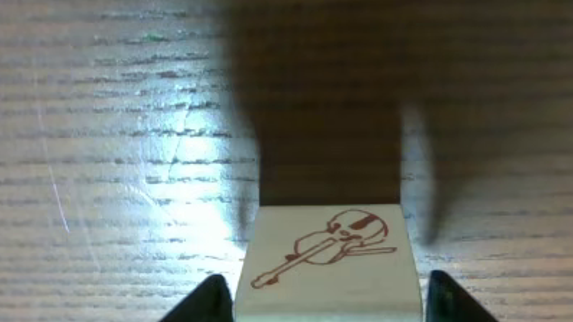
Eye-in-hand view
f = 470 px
Which one is more in the foreground, the surface at column 454, row 301 or the surface at column 292, row 209?
A) the surface at column 454, row 301
B) the surface at column 292, row 209
-> A
What's the range from the camera to the surface at column 97, row 55?
A) 6.3 cm
B) 8.9 cm
-> B
Depth estimate for the surface at column 521, row 151, please.
A) 9.0 cm
B) 17.6 cm
-> A
